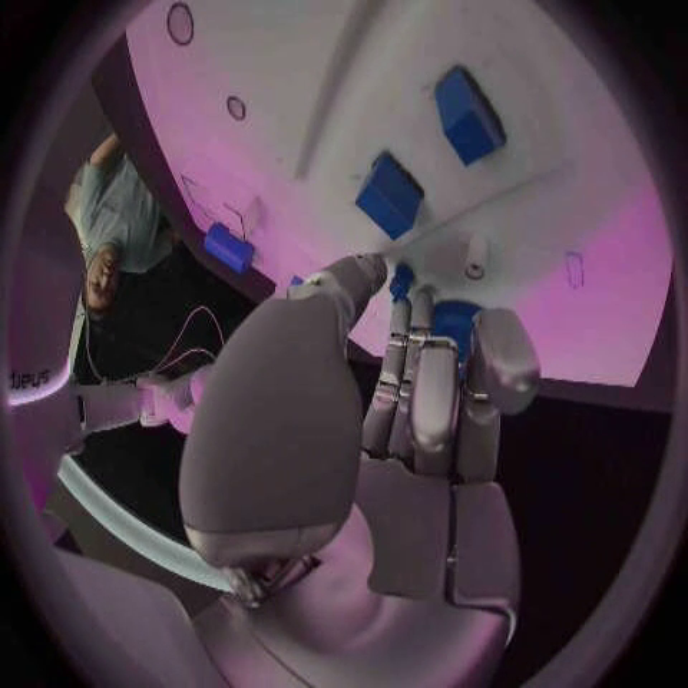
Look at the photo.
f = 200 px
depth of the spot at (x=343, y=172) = 7.9 centimetres
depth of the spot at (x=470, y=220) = 6.9 centimetres
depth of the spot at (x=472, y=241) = 7.5 centimetres
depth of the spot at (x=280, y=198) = 11.8 centimetres
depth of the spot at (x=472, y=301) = 11.8 centimetres
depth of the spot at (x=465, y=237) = 7.8 centimetres
